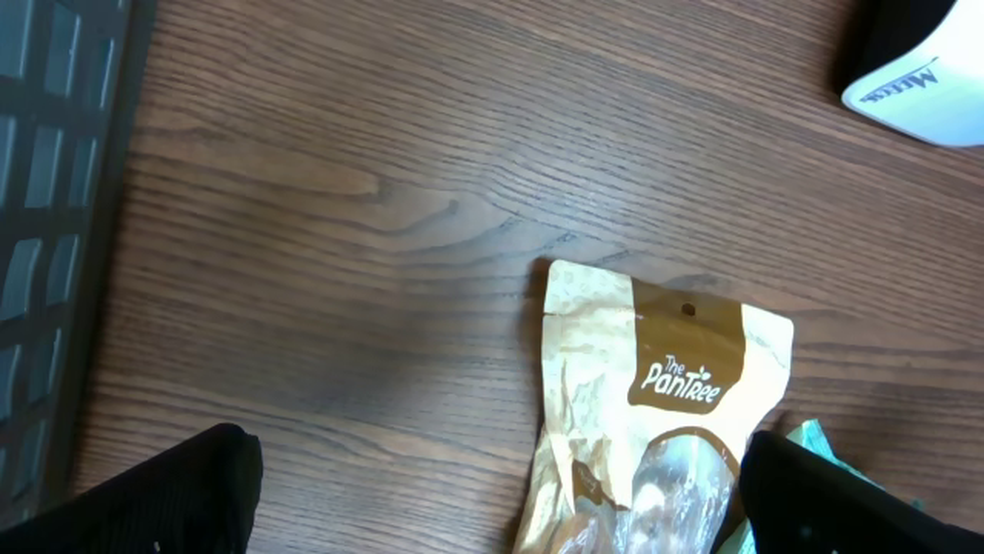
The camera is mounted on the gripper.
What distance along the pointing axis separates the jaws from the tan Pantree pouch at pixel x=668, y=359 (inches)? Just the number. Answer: 4.9
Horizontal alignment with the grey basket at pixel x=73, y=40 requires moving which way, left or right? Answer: left
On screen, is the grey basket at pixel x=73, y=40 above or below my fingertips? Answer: above
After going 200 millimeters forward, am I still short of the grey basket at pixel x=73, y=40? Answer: no
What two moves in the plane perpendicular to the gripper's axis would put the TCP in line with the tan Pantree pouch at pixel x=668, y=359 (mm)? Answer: right: 82, then down: 65
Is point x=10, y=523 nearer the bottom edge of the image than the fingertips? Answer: yes
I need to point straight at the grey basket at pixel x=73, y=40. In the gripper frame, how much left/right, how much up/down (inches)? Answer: left: 5.3, then up: 2.8
